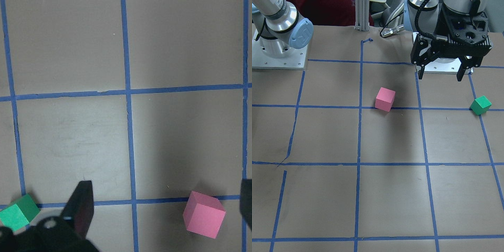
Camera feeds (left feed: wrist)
Along the approach direction, how far must the gripper still advance to reach the pink cube at (203,218)? Roughly is fine. Tell me briefly.

It's 28 cm.

You're trying to reach the pink cube at (203,218). Move left or right? Tell me briefly.

For the pink cube at (203,218), it's right.

